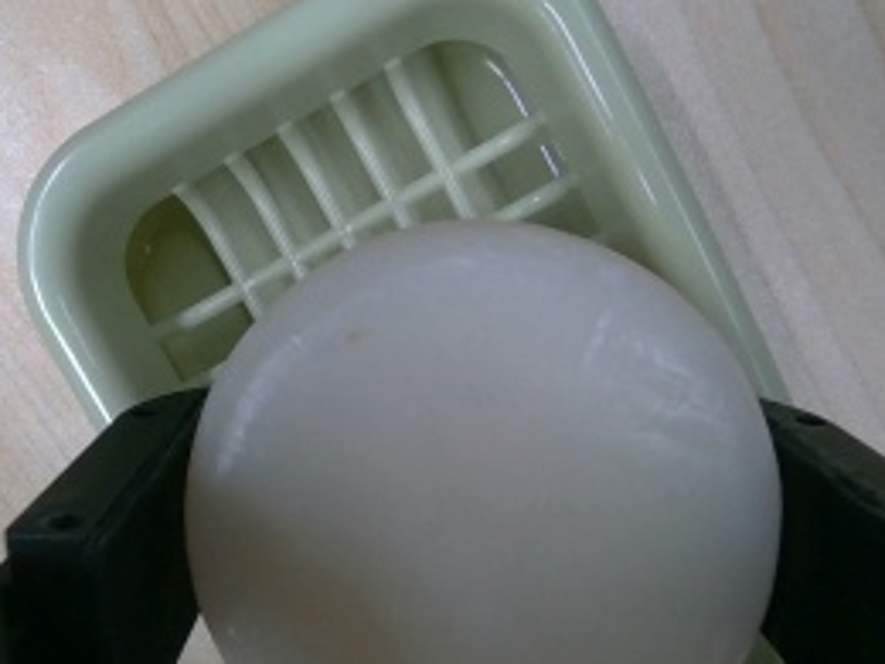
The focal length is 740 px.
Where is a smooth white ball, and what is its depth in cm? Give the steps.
Position in the image: (485, 505)
Edge pixels: (188, 507), (777, 507)
Span in the image = 777 - 188 = 589 px
Real span ≈ 6.1 cm
Depth = focal length * real span / span in the image = 740 * 6.1 / 589 = 7.7 cm
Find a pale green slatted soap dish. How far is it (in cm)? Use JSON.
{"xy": [430, 100], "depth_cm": 10.7}
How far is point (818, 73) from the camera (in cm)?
11.7
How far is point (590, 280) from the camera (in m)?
0.072
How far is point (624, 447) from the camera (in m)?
0.071
